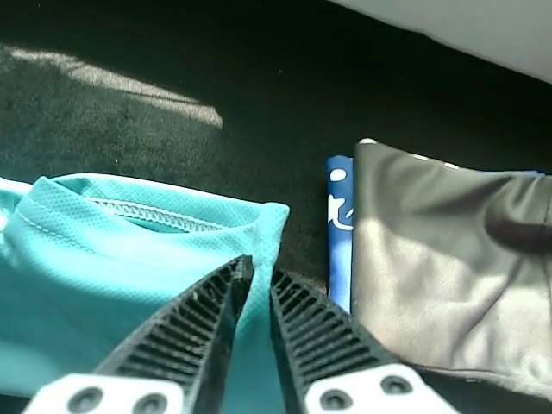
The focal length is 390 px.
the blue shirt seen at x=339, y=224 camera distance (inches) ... 10.6
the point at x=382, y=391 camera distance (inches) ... 3.0
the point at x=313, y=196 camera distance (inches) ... 12.5
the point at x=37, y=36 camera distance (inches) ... 12.8
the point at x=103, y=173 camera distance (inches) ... 11.5
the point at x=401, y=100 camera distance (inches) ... 14.7
